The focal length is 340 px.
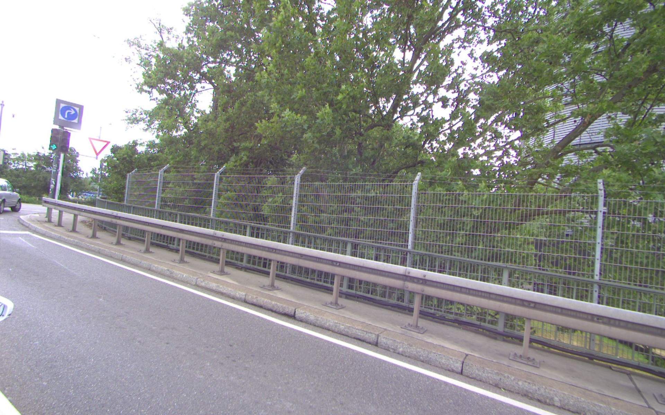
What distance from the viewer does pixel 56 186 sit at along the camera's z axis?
41.1m

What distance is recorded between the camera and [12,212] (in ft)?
52.0

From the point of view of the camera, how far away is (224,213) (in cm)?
1100

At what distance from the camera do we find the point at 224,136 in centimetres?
1386

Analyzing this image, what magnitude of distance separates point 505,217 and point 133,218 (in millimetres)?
8158

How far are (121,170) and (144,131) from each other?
477 centimetres

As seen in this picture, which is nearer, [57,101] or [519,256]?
[519,256]

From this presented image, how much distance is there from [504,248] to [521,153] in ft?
14.3

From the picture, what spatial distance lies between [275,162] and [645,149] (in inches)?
614

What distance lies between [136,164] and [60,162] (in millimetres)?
36518

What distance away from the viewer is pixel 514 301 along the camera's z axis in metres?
4.08

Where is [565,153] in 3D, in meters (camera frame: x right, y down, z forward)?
(5.03, -1.32, 7.42)

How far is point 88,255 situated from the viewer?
25.5 ft

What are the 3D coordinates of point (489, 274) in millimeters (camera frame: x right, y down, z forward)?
(2595, 931, 5687)

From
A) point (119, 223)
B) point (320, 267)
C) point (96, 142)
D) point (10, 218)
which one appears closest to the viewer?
point (320, 267)

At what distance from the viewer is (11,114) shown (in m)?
22.8

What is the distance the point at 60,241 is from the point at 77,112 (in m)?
7.53

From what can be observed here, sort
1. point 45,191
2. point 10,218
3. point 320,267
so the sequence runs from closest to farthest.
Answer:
point 320,267, point 10,218, point 45,191

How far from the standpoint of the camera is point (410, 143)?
22.9 feet

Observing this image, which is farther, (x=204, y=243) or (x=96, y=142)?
(x=96, y=142)

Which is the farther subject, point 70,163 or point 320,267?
point 70,163

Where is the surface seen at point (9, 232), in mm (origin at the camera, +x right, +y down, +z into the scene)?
(-9129, 425, 9617)

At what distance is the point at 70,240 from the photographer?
890cm
